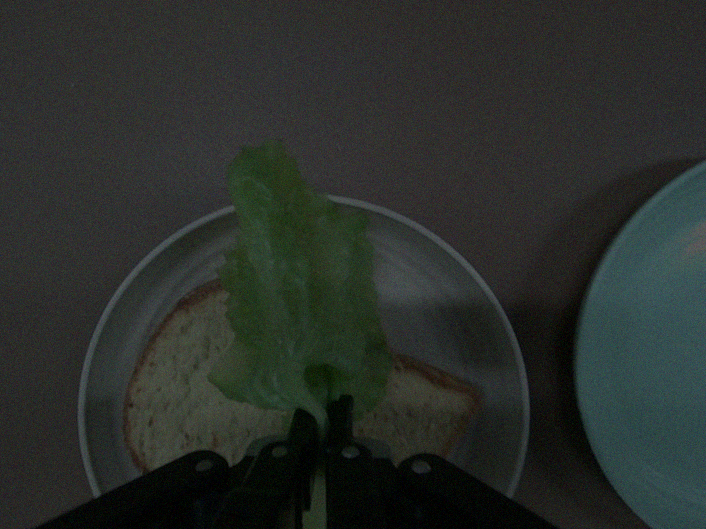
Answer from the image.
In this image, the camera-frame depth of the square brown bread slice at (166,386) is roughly 18.9cm.
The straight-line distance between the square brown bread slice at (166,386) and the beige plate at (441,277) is 13.4cm.
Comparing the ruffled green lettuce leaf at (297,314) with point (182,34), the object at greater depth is point (182,34).
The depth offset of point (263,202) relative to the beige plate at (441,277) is -5.8cm.
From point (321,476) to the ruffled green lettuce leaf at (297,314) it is 4.9cm.
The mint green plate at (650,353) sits 21.0cm from the camera.
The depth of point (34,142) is 20.5cm.
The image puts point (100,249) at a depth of 20.8cm.
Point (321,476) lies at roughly 12.6cm from the camera.
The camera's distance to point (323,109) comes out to 20.8cm.
